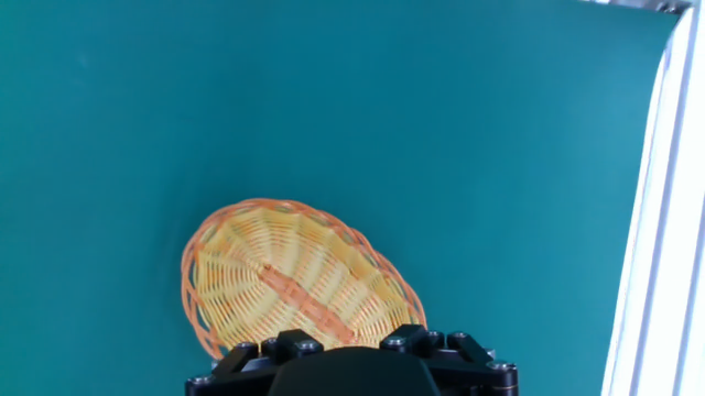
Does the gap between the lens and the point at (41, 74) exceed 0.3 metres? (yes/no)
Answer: yes
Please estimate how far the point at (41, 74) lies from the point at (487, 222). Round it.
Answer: 0.41 metres
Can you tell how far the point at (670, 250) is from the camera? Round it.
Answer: 0.46 metres
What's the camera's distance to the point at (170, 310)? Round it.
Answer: 0.43 metres
